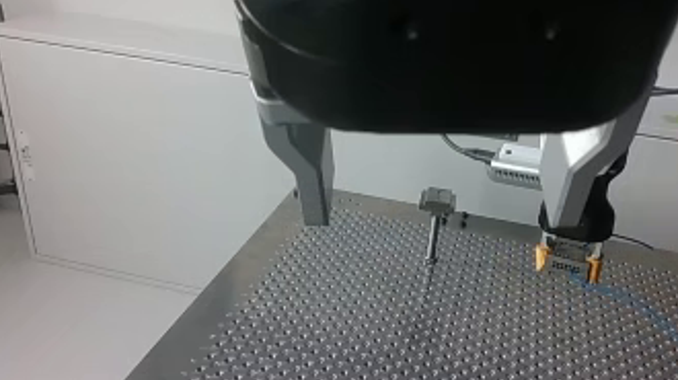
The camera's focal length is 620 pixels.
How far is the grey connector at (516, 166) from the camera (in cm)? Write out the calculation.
Actual span ≈ 3.6 cm
Edges: (513, 183), (521, 145)
Span in the image = √((521 − 513)² + (183 − 145)²) = 39 px
Depth = focal length × actual span ÷ span in the image = 620 × 3.6 ÷ 39 = 57.2 cm
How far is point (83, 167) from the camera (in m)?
1.71
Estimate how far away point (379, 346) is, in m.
0.70
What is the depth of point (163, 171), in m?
1.66
